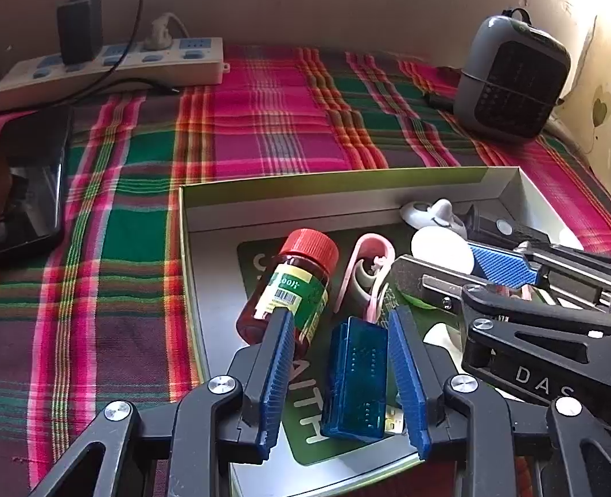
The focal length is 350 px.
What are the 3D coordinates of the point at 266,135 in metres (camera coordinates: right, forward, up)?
(-0.031, 0.261, 0.086)

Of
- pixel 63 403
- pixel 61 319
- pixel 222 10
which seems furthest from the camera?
pixel 222 10

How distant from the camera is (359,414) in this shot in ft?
0.417

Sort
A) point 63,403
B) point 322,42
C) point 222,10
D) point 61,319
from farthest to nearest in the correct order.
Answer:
point 322,42
point 222,10
point 61,319
point 63,403

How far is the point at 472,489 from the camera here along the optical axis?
47mm

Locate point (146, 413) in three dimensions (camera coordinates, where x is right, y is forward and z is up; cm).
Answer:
(-4.1, 7.6, -4.2)

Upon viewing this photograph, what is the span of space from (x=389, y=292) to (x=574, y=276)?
96 mm

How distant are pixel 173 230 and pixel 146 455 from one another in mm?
137

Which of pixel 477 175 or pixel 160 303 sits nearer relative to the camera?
pixel 160 303

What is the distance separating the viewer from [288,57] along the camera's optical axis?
0.368 metres

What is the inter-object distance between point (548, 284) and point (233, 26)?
16.21 inches

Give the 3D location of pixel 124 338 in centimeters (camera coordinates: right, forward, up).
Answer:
(-8.5, 14.6, -4.3)

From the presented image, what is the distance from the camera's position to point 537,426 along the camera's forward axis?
6.1cm

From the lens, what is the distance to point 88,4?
0.721 ft

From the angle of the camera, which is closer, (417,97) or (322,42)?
(417,97)

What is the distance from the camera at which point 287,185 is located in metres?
0.183

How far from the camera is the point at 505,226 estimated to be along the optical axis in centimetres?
20.1

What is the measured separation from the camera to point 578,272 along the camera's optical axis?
13.4 cm

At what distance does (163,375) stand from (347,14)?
1.418 ft

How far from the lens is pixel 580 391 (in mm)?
72

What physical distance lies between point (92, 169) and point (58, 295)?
0.100 metres

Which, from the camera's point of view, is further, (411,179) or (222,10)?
(222,10)

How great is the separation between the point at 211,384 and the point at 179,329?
0.076 m
